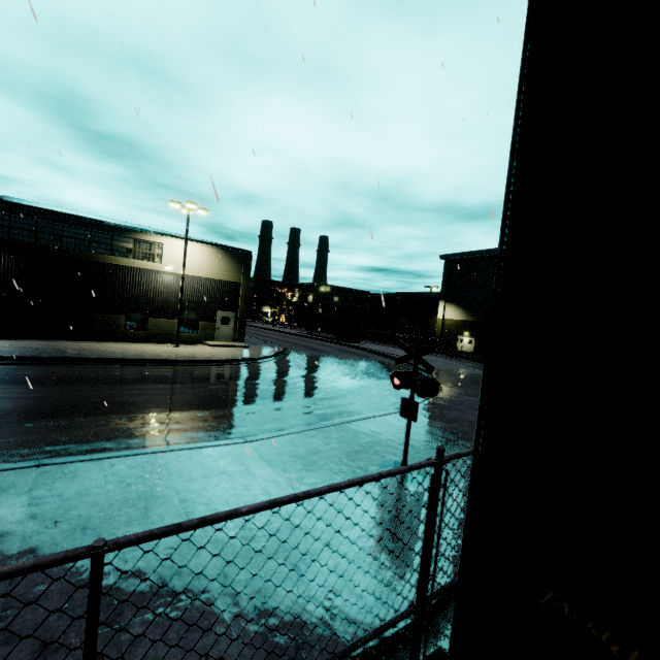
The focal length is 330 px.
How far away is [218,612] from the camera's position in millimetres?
3283

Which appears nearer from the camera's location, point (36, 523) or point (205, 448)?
point (36, 523)

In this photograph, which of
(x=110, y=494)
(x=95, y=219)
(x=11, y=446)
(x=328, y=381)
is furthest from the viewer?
(x=95, y=219)

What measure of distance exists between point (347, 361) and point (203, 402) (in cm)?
1628

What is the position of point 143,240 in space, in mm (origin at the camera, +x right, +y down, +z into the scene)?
(-13255, -6352, 23500)

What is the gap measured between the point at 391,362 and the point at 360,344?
546 inches

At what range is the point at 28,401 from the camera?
9.40 m

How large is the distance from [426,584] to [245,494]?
3872 millimetres

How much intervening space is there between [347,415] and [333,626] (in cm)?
841

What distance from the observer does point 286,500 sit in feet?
5.18

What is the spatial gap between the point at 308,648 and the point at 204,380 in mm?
12851

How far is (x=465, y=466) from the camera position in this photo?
759 centimetres

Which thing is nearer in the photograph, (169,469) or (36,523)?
(36,523)

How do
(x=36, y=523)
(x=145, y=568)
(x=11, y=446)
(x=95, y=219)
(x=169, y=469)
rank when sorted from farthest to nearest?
1. (x=95, y=219)
2. (x=11, y=446)
3. (x=169, y=469)
4. (x=36, y=523)
5. (x=145, y=568)

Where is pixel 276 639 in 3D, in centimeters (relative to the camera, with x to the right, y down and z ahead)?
(-49, 289, 307)

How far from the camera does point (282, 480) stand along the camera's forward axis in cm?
606

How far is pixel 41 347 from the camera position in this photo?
55.1 feet

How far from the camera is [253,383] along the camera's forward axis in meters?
15.2

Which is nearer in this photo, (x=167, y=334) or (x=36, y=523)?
(x=36, y=523)

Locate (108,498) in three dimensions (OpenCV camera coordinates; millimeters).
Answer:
(-3289, 2507, 4906)

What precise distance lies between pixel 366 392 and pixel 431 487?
1374 cm

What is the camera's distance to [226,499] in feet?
17.2

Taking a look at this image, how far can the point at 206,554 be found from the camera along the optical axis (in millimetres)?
4031
